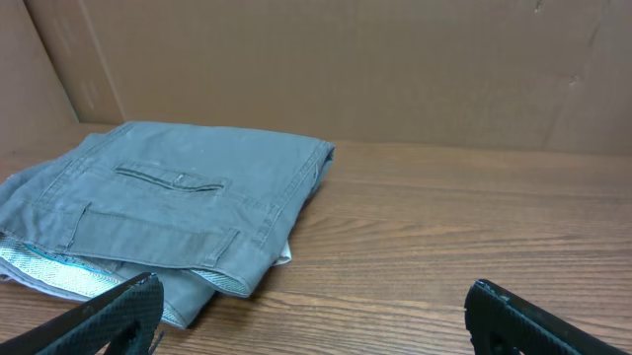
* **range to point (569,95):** 534 millimeters
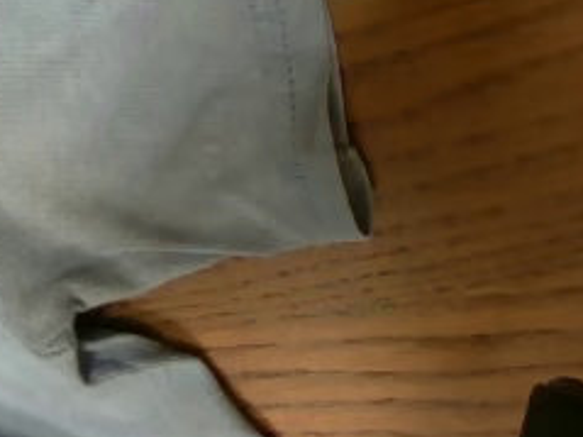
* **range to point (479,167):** 183 millimeters
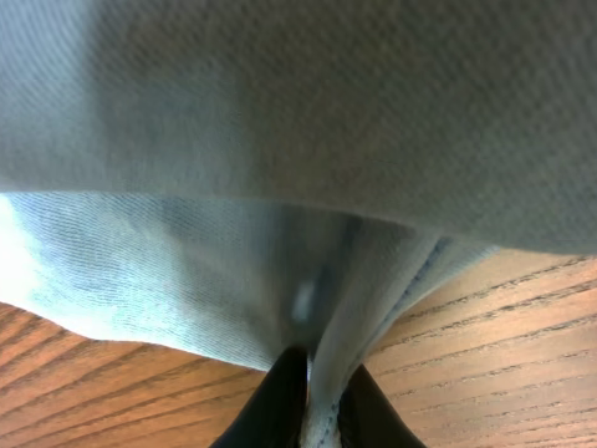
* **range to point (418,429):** 106 millimeters
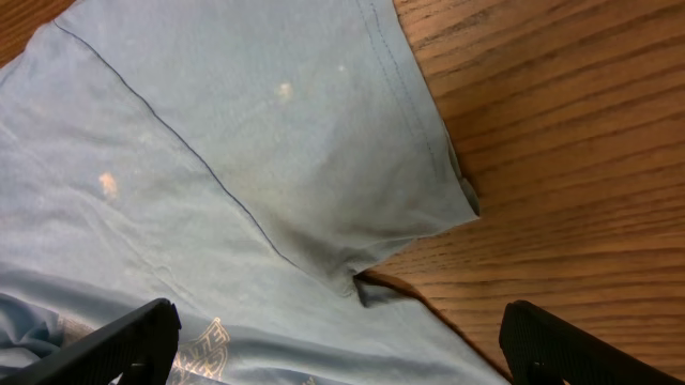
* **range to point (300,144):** 188 millimeters
